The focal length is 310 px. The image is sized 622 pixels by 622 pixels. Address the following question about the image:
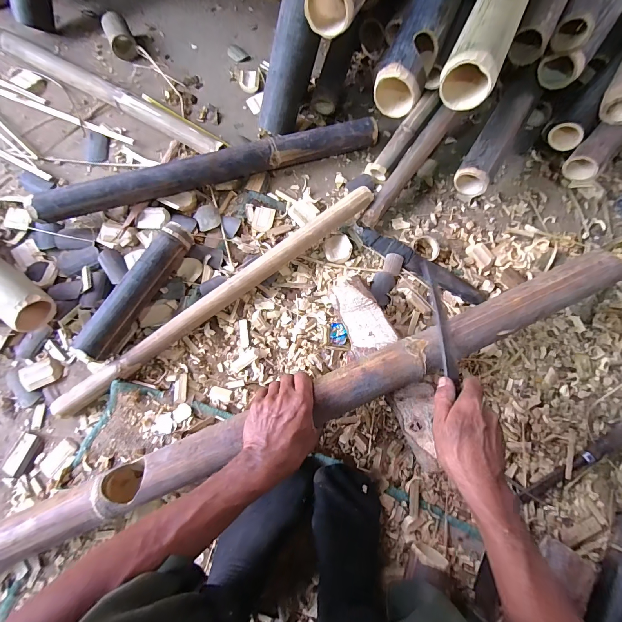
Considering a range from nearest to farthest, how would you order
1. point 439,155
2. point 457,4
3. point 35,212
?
point 457,4 < point 35,212 < point 439,155

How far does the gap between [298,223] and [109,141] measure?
43.4cm

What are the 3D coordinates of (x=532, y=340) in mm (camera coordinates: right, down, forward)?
(400, 52, 565)

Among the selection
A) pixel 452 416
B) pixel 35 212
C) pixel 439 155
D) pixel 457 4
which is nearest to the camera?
pixel 452 416

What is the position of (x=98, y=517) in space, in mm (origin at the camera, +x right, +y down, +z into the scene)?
(-280, 272, 422)

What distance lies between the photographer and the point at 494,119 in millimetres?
559

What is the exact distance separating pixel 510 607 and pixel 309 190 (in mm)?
658

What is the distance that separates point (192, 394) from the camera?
538 mm

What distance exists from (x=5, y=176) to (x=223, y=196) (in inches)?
17.29

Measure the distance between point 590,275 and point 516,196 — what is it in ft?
0.82

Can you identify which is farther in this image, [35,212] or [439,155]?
[439,155]

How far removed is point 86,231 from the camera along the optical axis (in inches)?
23.75

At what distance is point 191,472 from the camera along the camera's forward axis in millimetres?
429

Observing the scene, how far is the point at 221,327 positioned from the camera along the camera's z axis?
565 mm

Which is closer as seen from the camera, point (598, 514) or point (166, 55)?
point (598, 514)

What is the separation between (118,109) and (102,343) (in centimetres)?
51.8

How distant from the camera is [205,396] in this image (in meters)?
0.54

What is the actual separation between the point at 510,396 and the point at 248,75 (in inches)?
33.24

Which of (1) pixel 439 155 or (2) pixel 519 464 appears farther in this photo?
(1) pixel 439 155

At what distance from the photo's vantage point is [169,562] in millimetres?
299

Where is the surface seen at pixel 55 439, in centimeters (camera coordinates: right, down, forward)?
(-41.9, 21.0, 52.3)

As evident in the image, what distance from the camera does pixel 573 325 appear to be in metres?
0.57

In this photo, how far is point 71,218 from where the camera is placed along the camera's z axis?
599 mm
